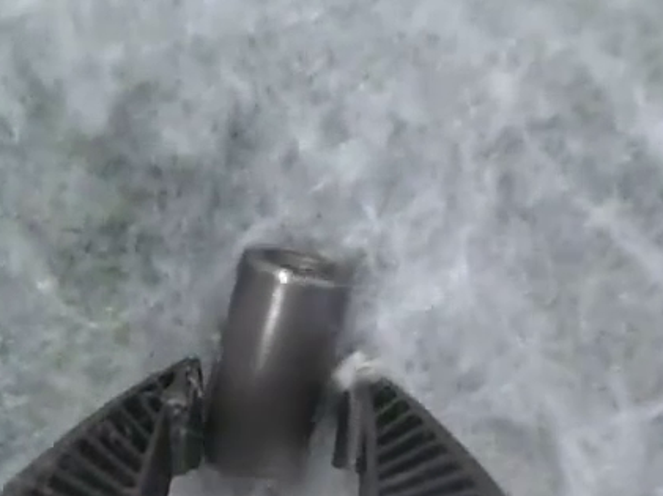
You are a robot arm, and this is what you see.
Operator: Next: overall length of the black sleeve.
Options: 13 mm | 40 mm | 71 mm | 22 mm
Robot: 40 mm
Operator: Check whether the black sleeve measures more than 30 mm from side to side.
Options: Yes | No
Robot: No
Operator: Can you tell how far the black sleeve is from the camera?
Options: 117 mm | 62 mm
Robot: 117 mm
